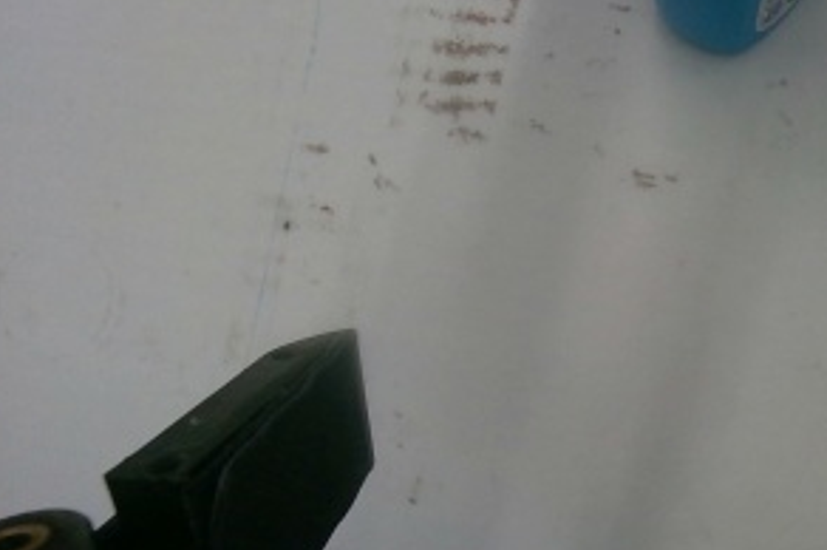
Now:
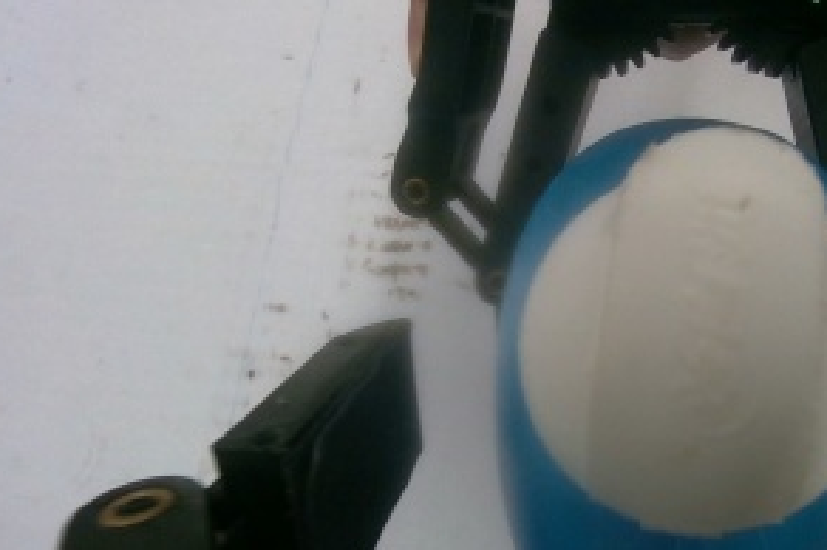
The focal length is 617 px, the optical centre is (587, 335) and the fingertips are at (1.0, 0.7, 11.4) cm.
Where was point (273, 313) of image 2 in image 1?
[312, 154]
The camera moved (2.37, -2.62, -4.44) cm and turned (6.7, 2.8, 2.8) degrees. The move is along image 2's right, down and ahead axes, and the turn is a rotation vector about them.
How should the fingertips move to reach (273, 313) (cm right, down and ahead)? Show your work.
Match in image 1: (312, 154)
Lens distortion: small
Corrected for the turn = (312, 154) rotated by (-6.7, -2.8, -2.8) degrees = (276, 241)
Parallax in y = 241 - 313 = -72 px
Pixels from centre = 241 - 335 = -94 px
Depth = (focal length * move down - pixels from centre * move ahead) / parallax = (617 * (-2.62) - (-94) * (-4.44)) / (-72) = (-1616.54 - 417.36) / (-72) = -2033.9 / (-72) = 28.2 cm
Right of the camera = (x - centre x) * depth / focal length = (273 - 587) * 28.2 / 617 = -14.4 cm
Down from the camera = (y - centre y) * depth / focal length = (313 - 335) * 28.2 / 617 = -1.0 cm
From the fingertips = (right, down, depth) - fingertips = (-14.4, -1.0, 28.2) - (1.0, 0.7, 11.4) = (-15.4, -1.7, 16.8) cm
Would closing now pinch that exact spot? no
